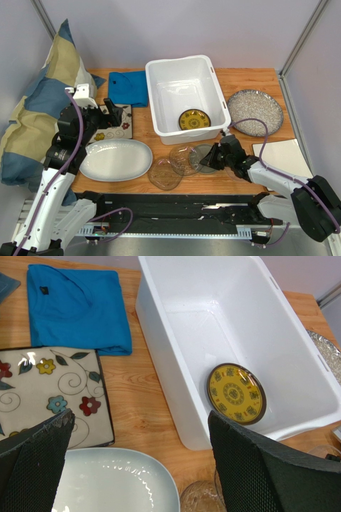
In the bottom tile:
Prompt: What's the horizontal offset of the floral plate located at 44,389 from the tool tip in this view (cm)?
Response: left by 18.3cm

Prompt: Along the approach axis, how far is the floral plate located at 44,389 ahead of the jaws (cm)?
Response: about 19.0cm

